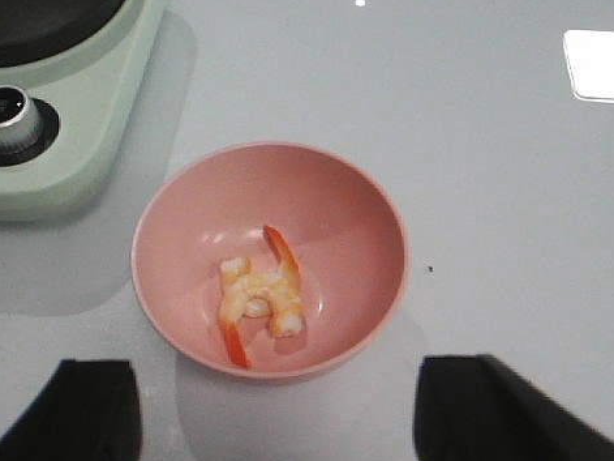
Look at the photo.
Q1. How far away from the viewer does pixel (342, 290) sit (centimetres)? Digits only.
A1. 34.9

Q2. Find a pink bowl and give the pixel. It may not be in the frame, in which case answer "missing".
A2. (373, 214)

